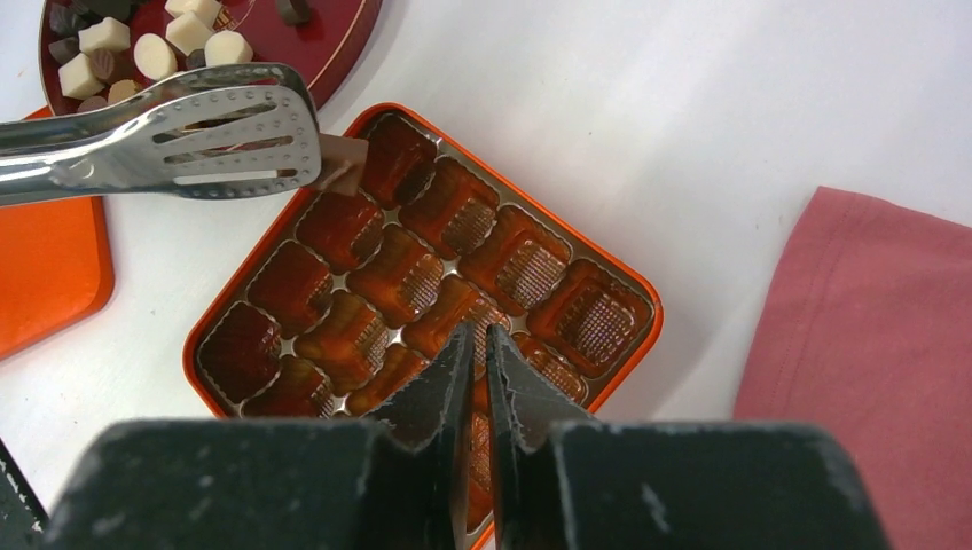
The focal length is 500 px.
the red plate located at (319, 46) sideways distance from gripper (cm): 11.2 left
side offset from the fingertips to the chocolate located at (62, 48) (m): 0.326 left
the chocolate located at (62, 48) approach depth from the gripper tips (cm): 29.8
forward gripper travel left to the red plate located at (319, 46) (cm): 25.6
